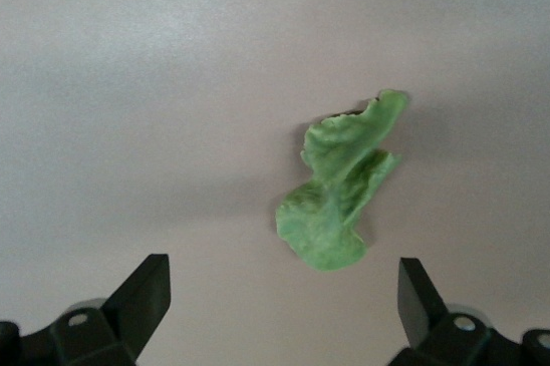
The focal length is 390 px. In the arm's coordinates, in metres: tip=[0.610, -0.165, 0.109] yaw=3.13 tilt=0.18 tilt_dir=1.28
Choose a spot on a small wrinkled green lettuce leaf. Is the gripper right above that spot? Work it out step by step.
Small wrinkled green lettuce leaf: pixel (338, 197)
Going straight down, the gripper lands at: (302, 177)
Error right in the picture ≈ 0.025 m
Error up in the picture ≈ 0.000 m
Picture right, in the arm's axes = (cos(yaw), sin(yaw)) = (cos(3.13), sin(3.13)) = (-1.000, 0.012)
Picture up, in the arm's axes = (-sin(yaw), cos(yaw)) = (-0.012, -1.000)
Move = error right · picture right + error up · picture up = 0.025 · (-1.000, 0.012) + 0.000 · (-0.012, -1.000) = (-0.025, 0.000) m
New position = tip + move = (0.610, -0.165) + (-0.025, 0.000) = (0.585, -0.165) m
Distance to move = √((-0.025)² + 0.000²) = 0.025 m
Lined up (within 0.02 m)? 0.025 ≥ 0.02, so no
